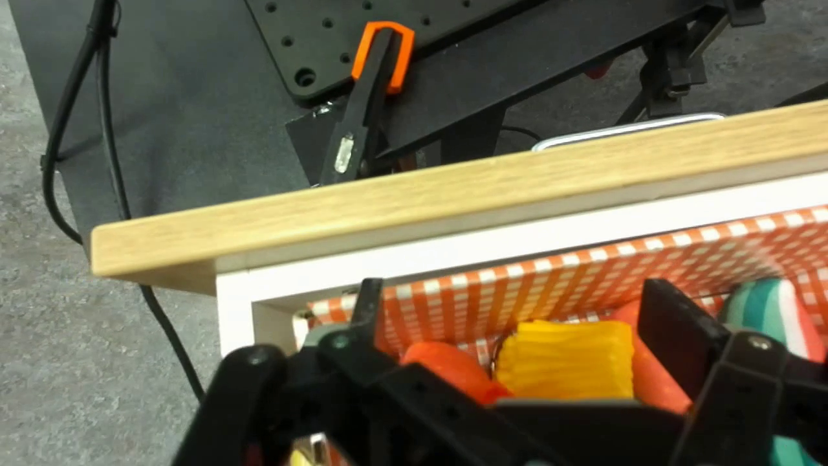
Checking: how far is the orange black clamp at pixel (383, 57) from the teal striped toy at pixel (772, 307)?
Approximately 0.225 m.
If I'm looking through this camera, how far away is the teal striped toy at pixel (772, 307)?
Approximately 0.224 m.
